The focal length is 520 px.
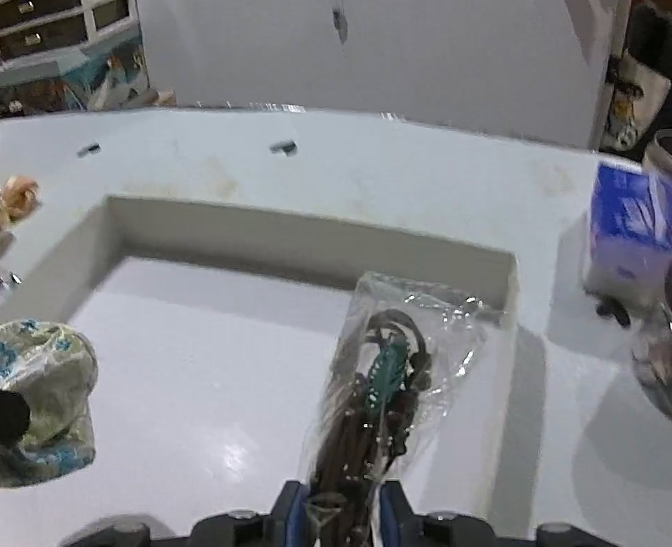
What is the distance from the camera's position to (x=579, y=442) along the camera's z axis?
26.4cm

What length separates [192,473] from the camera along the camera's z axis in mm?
262

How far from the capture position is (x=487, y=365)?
1.002 feet

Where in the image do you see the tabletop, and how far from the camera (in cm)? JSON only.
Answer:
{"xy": [406, 158], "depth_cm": 50.8}

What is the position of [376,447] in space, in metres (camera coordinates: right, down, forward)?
(0.011, 0.048, 0.138)

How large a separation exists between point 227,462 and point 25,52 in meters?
1.317

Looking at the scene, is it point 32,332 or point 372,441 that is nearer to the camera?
point 372,441

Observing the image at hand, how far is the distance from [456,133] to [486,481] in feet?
1.402

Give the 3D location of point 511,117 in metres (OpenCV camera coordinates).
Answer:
(0.396, -0.372, 1.123)

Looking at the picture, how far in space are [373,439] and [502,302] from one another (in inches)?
8.54

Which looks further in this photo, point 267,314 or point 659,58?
point 659,58

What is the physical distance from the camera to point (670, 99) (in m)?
0.974

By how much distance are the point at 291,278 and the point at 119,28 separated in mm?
1145

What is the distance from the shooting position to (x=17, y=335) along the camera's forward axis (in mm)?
184

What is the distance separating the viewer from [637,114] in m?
1.030

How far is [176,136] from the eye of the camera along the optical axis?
58.9 centimetres

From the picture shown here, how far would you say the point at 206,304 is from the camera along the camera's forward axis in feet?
1.193
